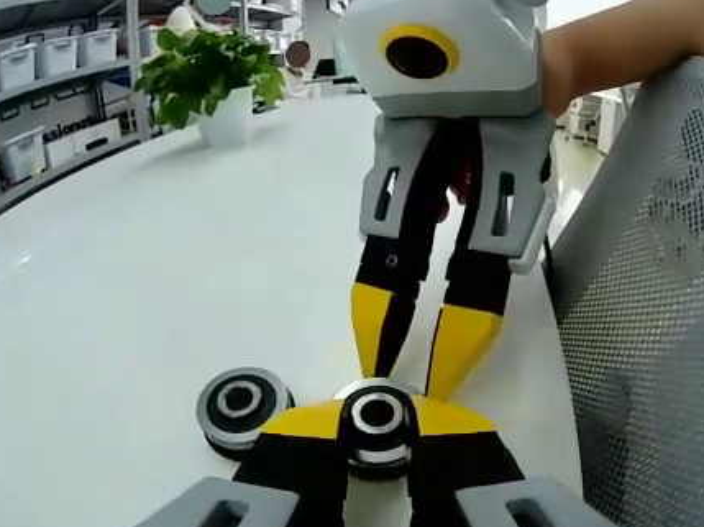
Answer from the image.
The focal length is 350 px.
**Estimate the true distance between the surface at (x=585, y=371) and the surface at (x=634, y=227). Measure in millimetres. Number only.**
92

**Estimate the true distance between the surface at (x=284, y=365) and the surface at (x=363, y=371). Measure in millimetres. Number only.**
47

**Can you tell me which is farther away, the surface at (x=652, y=35) or the surface at (x=189, y=265)?**
surface at (x=189, y=265)

